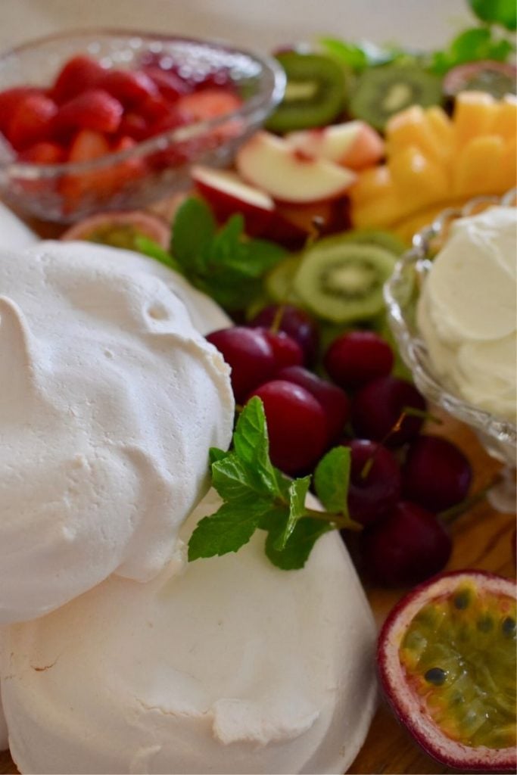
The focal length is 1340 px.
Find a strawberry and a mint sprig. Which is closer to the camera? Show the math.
Strawberry: pixel (89, 113), depth ≈ 59.4 cm
Mint sprig: pixel (269, 497), depth ≈ 42.5 cm
Comparison: 42.5 < 59.4
Closer to the camera: mint sprig
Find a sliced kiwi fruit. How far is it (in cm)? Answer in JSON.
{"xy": [344, 279], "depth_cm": 55.7}
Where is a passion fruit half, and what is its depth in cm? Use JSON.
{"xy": [120, 229], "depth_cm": 58.4}
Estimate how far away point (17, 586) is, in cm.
39.4
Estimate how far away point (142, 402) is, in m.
0.413
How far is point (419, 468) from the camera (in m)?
0.488
